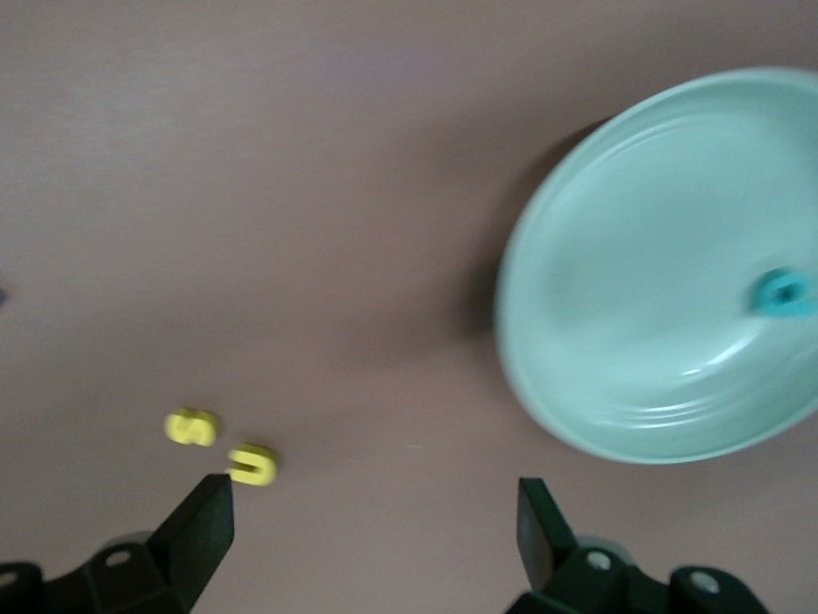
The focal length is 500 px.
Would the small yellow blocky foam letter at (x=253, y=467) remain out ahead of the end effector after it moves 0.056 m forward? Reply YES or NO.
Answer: YES.
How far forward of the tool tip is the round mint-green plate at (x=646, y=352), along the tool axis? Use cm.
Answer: 11.0 cm.
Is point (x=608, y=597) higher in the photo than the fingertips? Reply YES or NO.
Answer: NO.
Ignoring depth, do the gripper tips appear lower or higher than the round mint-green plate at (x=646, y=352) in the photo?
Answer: Lower.
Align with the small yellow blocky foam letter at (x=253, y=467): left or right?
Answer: Left.
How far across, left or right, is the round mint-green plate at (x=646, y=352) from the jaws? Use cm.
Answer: 14.1 cm right.
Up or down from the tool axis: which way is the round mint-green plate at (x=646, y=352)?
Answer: Up.
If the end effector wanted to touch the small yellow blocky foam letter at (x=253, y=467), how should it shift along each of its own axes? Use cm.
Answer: 8.4 cm left / 5.1 cm down / 13.0 cm forward.
